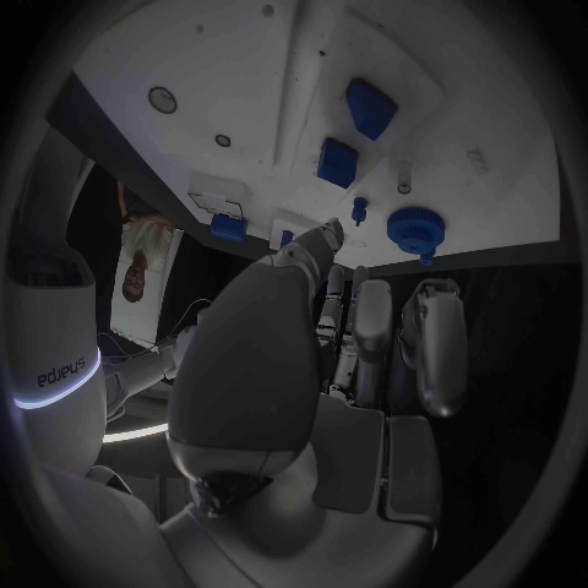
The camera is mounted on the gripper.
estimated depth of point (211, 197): 0.158 meters
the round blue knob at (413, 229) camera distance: 0.127 meters
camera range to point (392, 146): 0.076 meters
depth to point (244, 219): 0.247 meters
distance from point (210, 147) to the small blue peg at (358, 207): 0.134 meters
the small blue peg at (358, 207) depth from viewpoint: 0.140 meters
